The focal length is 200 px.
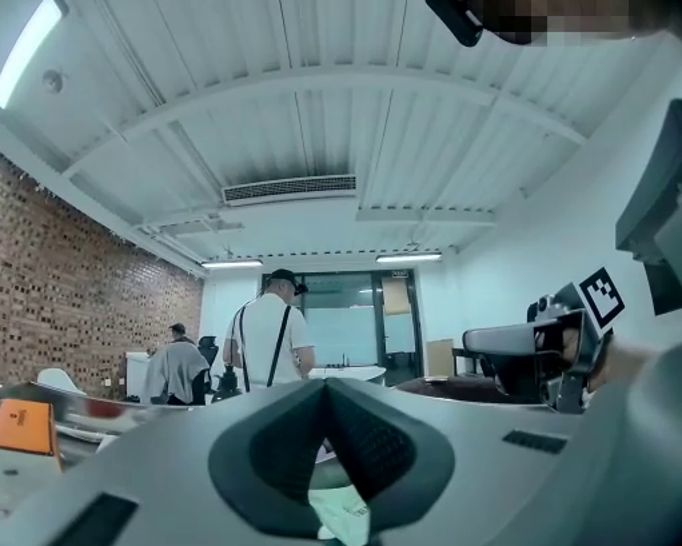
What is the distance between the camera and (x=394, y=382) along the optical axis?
15.500ft

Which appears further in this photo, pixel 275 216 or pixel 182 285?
pixel 182 285

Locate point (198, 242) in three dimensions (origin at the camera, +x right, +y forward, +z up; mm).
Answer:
(-3325, 4029, 729)

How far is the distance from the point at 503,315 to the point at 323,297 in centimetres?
412.7

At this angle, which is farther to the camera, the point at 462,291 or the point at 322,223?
the point at 462,291

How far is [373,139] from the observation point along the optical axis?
6.928 feet

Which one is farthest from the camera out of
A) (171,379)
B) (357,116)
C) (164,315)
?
(164,315)

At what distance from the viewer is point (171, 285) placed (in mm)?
3978

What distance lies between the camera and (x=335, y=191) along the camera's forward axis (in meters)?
2.287

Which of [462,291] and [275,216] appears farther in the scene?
[462,291]

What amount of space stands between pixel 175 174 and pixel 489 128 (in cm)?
409.3

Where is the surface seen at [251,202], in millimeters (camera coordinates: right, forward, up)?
(-1116, 2307, 897)

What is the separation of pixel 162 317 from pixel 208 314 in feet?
4.825

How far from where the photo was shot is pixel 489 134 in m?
1.844

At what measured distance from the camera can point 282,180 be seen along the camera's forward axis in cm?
219.7

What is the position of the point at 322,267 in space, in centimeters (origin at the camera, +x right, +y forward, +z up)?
(-49.4, 529.1, 14.3)

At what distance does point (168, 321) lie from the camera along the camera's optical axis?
3.763 metres

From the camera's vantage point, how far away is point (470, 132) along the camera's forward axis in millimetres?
1920

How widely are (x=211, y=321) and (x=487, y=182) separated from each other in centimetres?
697.0

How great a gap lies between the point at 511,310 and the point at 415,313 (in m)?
2.412

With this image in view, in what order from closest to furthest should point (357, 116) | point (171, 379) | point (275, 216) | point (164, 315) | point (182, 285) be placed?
point (171, 379) → point (357, 116) → point (275, 216) → point (164, 315) → point (182, 285)

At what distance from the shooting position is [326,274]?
5.450 meters

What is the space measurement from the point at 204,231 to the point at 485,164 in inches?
188.68
